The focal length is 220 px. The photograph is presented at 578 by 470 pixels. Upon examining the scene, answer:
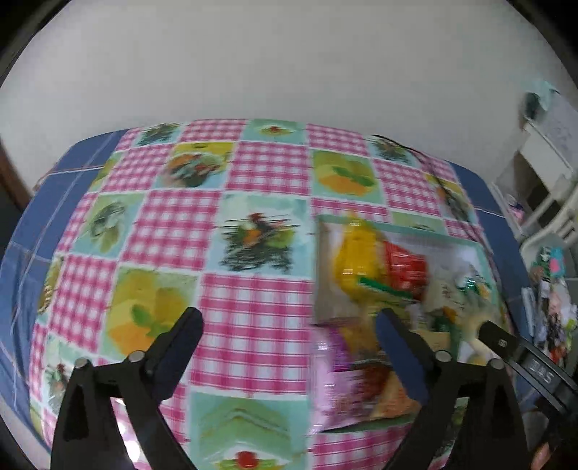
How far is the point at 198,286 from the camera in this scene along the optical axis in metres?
0.226

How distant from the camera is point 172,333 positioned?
80 mm

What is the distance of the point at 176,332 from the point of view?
8.2cm

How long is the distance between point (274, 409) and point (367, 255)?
0.173 metres

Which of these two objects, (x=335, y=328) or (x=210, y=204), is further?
(x=210, y=204)

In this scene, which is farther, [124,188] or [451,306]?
[124,188]

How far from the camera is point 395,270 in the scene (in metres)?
0.208

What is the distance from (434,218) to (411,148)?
7.35 inches

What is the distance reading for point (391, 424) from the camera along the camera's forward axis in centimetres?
14.3

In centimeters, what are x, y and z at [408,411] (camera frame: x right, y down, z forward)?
(10.7, 14.5, 13.6)

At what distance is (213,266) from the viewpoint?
9.43 inches

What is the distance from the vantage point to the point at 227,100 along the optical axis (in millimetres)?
369

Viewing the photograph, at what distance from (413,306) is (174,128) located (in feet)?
1.669

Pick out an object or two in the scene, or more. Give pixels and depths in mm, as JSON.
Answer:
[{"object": "pink-checked fruit-print tablecloth", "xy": [253, 318], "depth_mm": 215}]

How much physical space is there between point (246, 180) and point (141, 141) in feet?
0.917

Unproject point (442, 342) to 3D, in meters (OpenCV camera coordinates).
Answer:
(0.143, 0.087, 0.155)

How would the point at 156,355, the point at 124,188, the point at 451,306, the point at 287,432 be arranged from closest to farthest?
the point at 156,355
the point at 287,432
the point at 451,306
the point at 124,188

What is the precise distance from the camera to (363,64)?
30.0 cm
